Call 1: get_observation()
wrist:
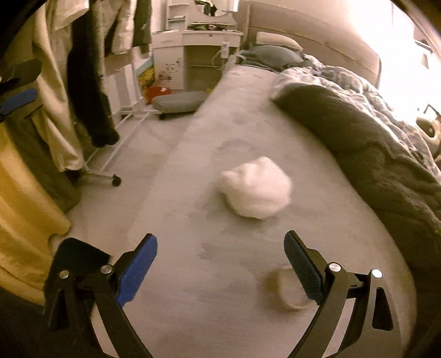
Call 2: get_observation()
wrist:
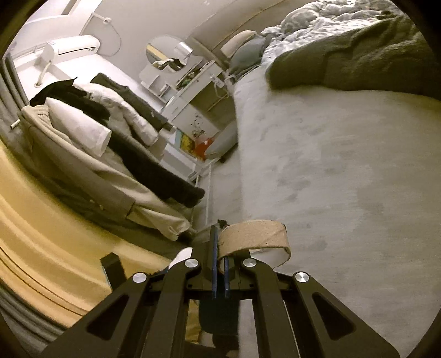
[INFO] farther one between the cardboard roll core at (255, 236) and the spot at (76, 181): the spot at (76, 181)
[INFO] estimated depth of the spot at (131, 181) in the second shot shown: 60.7 centimetres
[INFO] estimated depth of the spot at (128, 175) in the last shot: 64.5 centimetres
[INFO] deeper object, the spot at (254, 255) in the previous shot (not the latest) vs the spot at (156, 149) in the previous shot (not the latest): the spot at (156, 149) in the previous shot (not the latest)
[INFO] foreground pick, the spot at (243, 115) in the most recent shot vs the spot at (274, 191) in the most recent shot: the spot at (274, 191) in the most recent shot
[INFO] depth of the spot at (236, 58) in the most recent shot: 98.0 centimetres
